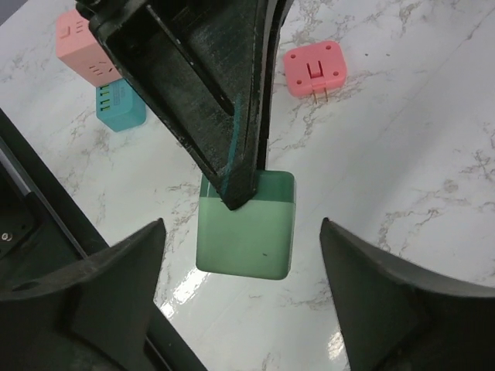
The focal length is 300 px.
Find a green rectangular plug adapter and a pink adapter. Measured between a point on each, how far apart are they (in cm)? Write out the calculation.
Green rectangular plug adapter: pixel (244, 241), depth ≈ 12.3 cm
Pink adapter: pixel (78, 49), depth ≈ 31.4 cm
Offset across the image ≈ 24.1 cm
Depth offset = 31.4 − 12.3 = 19.1 cm
Total distance = √(offset across the image² + depth offset²) = √(24.1² + 19.1²) = 30.8 cm
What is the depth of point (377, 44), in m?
0.343
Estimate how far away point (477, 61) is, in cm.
31.3
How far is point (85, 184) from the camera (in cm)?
37.0
